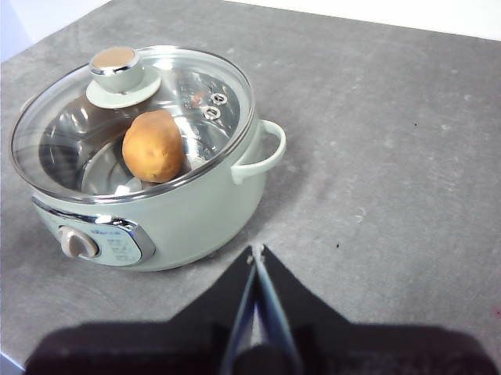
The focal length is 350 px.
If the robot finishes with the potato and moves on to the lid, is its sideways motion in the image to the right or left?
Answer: left
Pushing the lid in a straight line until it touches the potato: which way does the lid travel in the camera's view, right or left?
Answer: right
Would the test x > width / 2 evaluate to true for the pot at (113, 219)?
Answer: no
